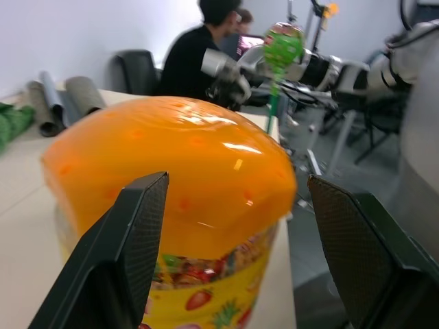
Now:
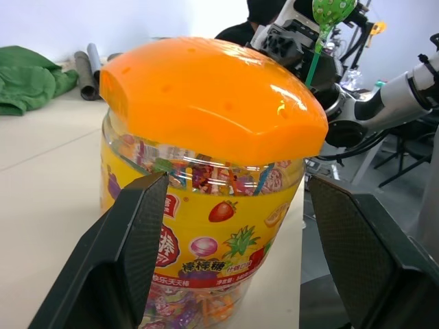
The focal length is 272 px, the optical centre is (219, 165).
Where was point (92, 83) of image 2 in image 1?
[51, 119]
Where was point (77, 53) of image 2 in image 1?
[29, 83]
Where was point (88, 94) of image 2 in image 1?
[47, 130]
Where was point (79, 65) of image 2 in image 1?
[34, 97]
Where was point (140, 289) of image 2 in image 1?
on the gripper
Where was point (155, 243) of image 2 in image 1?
on the gripper
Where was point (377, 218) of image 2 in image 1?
on the gripper
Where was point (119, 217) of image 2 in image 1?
on the gripper
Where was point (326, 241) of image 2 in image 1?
on the gripper
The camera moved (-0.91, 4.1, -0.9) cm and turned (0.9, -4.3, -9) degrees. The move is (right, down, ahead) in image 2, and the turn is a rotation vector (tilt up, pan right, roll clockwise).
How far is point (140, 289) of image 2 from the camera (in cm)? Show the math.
Same point in image 1: it moves with the camera, so can't triangulate
Depth by eye ≈ 6.9 cm
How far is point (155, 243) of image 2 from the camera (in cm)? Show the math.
Same point in image 1: it moves with the camera, so can't triangulate
Depth by eye ≈ 8.2 cm
